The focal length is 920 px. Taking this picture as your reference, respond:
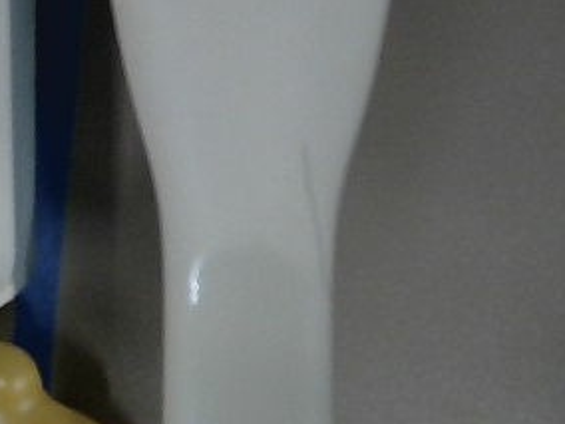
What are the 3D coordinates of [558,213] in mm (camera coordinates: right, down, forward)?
(58, 0, 204)

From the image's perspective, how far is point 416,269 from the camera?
209 mm

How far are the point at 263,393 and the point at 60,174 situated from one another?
0.329 ft

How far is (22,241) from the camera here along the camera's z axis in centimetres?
20.3

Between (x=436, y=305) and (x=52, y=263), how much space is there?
87mm

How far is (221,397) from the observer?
0.119 meters

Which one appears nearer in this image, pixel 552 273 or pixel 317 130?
pixel 317 130

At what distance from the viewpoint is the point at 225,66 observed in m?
0.118

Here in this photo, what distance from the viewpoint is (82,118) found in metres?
0.198

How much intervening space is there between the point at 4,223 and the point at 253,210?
9.6 cm

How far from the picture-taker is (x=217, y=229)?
12.1cm

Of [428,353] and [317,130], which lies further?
[428,353]

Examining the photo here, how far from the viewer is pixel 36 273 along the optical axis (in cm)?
21.0

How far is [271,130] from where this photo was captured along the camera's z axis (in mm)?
121

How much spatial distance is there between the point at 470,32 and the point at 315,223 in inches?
3.34

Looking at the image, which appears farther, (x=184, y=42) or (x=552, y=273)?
(x=552, y=273)

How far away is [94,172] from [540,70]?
9.6cm

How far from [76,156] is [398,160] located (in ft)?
0.230

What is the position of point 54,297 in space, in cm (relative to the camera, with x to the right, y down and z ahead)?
(-5.3, 2.0, 21.2)

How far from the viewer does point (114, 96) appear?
0.644ft

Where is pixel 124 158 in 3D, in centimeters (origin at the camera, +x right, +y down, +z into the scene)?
(-3.5, -1.2, 20.1)
